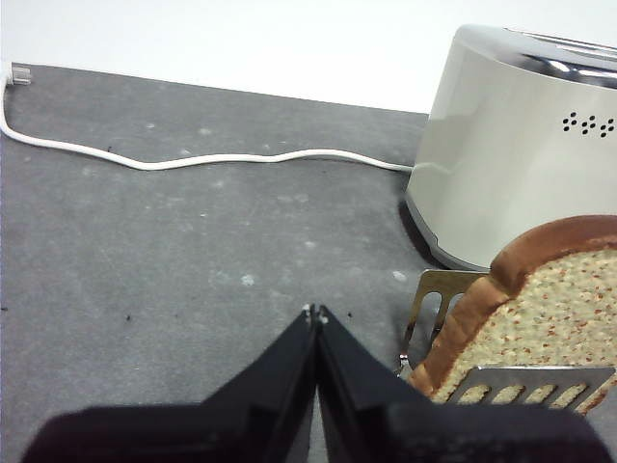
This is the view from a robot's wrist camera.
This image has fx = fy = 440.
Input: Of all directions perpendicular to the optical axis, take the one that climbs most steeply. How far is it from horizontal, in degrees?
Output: approx. 57 degrees
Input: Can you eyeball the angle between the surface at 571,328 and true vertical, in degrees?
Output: approx. 2 degrees
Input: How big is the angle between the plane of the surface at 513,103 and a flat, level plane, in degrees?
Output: approx. 88 degrees
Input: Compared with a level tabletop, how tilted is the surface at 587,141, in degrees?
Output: approx. 88 degrees
